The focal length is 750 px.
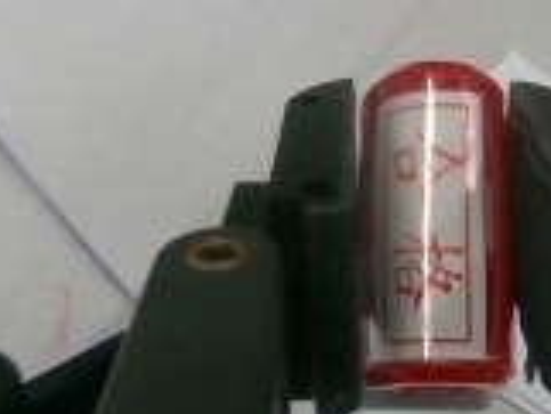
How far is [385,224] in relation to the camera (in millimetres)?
104

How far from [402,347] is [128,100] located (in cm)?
18.4

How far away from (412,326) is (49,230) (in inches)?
6.47

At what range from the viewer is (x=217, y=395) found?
6.2 centimetres

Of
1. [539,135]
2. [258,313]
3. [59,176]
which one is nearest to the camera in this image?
[258,313]

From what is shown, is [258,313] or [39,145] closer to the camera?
[258,313]

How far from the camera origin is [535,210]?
0.094 m

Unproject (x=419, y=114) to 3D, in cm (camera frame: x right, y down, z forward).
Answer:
(2.1, -1.3, 10.6)

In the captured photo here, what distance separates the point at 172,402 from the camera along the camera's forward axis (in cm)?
6.2

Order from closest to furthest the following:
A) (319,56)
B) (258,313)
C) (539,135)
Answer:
(258,313) < (539,135) < (319,56)

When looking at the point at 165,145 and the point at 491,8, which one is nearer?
the point at 165,145

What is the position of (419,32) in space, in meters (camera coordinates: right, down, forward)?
(0.054, -0.065, 0.272)

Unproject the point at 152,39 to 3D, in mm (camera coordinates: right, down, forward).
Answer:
(-43, -60, 276)

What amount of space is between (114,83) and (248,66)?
0.150 ft

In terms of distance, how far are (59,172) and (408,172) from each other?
0.168m

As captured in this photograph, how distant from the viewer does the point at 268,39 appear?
273 millimetres

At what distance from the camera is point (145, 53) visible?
10.73 inches

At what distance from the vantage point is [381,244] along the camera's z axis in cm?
10.4

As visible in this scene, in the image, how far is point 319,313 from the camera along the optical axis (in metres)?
0.088

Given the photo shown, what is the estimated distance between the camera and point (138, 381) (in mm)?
64

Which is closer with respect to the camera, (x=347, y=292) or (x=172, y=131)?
(x=347, y=292)

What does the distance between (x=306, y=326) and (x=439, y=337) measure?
2.0 centimetres

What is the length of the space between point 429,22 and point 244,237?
0.213 m
